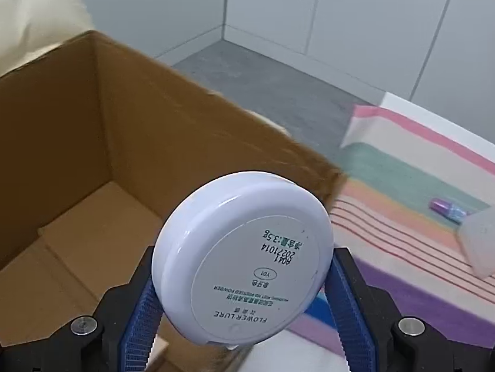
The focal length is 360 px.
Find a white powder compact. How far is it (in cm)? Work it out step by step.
Location: (242, 282)
Endpoints: (173, 326), (308, 191)
Span in pixels = √((308 - 173)² + (326 - 191)²) = 191 px
Physical span ≈ 5.3 cm
Depth = focal length × physical span / span in pixels = 360 × 5.3 / 191 = 10.0 cm
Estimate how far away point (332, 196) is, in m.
0.219
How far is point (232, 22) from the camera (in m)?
1.561
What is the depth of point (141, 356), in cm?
7.8
